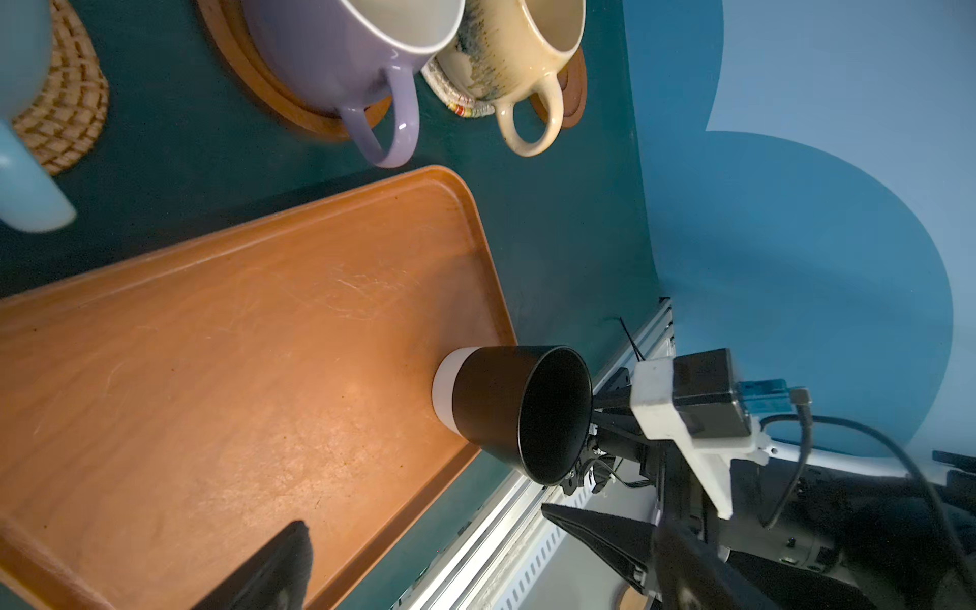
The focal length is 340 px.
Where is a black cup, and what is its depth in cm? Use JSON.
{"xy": [513, 397], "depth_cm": 21.3}
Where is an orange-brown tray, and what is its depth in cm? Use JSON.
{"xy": [218, 373], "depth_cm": 18.4}
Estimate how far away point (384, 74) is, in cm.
16.1
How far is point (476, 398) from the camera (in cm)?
23.8
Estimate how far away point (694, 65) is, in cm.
46.0
